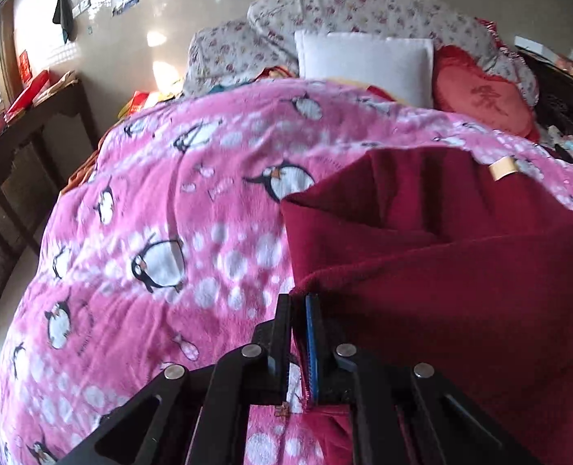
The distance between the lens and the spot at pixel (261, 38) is 0.62 m.
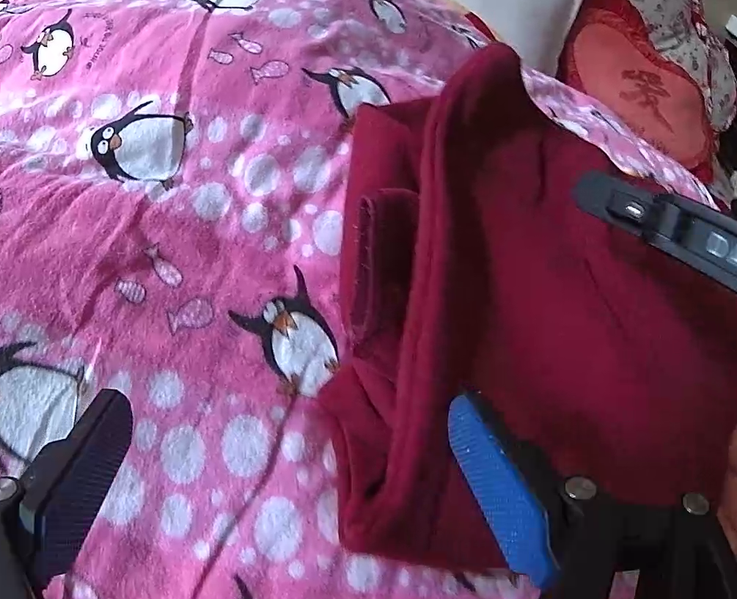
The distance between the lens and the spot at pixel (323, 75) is 0.22 m.
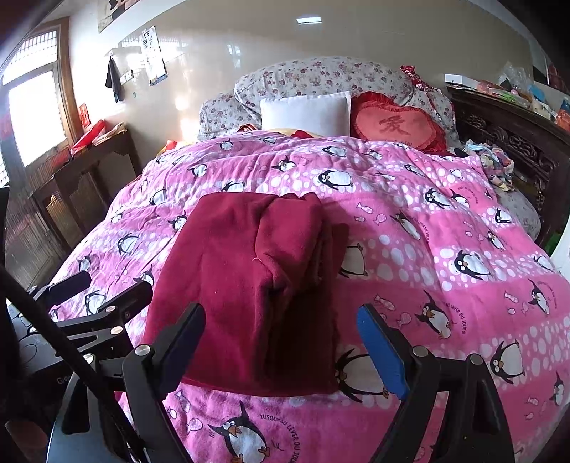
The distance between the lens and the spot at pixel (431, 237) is 0.26 m.
